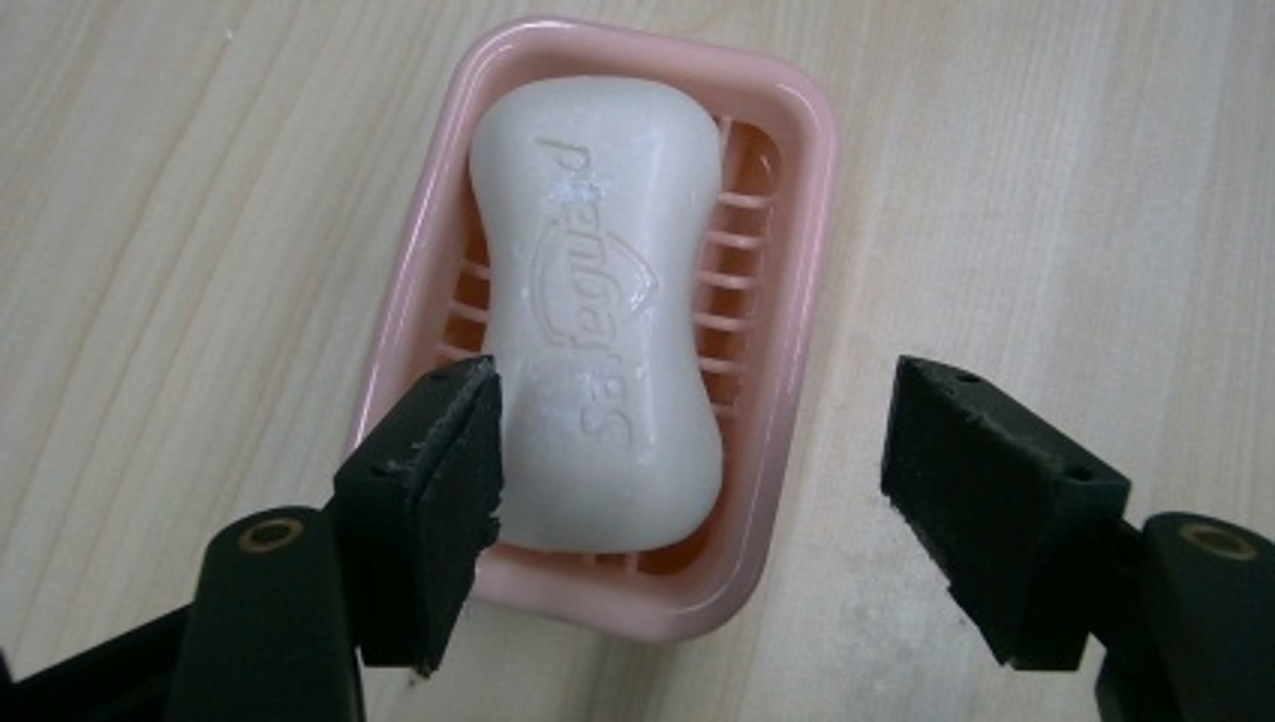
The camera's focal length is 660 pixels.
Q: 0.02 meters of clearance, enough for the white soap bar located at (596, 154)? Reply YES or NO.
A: NO
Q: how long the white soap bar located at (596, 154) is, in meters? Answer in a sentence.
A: A ruler laid along the white soap bar located at (596, 154) would read about 0.090 meters.
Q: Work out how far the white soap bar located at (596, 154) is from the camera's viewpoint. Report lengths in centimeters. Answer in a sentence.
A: The white soap bar located at (596, 154) has a depth from the camera of 12.1 centimeters.
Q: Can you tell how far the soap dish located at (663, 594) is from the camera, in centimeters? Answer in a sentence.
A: From where the picture was taken, the soap dish located at (663, 594) is about 12.3 centimeters away.
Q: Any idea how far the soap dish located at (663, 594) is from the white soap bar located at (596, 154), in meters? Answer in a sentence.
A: As the crow flies, the soap dish located at (663, 594) to the white soap bar located at (596, 154) is 0.083 meters.
